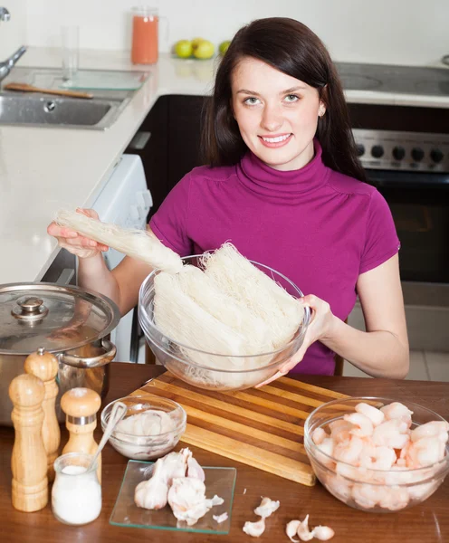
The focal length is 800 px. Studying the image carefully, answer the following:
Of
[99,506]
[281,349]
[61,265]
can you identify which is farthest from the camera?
[61,265]

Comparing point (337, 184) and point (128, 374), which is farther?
point (337, 184)

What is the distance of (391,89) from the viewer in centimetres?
293

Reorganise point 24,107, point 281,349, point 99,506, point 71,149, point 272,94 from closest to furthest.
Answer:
point 99,506 → point 281,349 → point 272,94 → point 71,149 → point 24,107

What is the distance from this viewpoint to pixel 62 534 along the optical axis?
926 millimetres

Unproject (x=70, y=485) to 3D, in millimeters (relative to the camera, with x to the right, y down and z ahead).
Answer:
(-177, 246, 916)

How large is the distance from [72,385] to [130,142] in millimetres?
1651

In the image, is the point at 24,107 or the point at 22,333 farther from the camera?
the point at 24,107

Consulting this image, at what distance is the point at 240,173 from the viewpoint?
173cm

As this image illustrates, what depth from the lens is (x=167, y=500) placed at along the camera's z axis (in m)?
0.97

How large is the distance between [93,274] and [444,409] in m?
0.69

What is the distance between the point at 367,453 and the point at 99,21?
9.21ft

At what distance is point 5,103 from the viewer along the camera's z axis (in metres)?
2.71

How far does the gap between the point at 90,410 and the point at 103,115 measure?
194cm

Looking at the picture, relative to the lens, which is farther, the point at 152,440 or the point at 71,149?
the point at 71,149

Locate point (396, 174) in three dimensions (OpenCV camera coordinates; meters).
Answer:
(0.64, -0.36, 2.96)

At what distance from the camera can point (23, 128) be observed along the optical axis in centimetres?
237

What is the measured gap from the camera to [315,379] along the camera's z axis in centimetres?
131

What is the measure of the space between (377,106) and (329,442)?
2061 millimetres

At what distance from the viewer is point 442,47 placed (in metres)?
3.34

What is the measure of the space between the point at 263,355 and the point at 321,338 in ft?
1.19

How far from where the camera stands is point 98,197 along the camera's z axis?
2061 mm

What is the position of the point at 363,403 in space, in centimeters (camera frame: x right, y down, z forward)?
(19, 18, 111)
